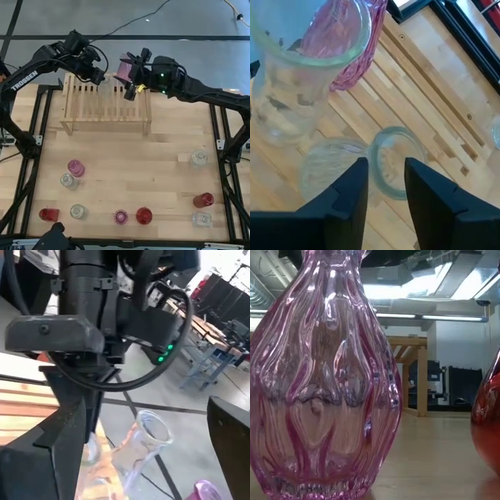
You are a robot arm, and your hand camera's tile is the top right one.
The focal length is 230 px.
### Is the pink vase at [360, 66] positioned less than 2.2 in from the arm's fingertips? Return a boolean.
false

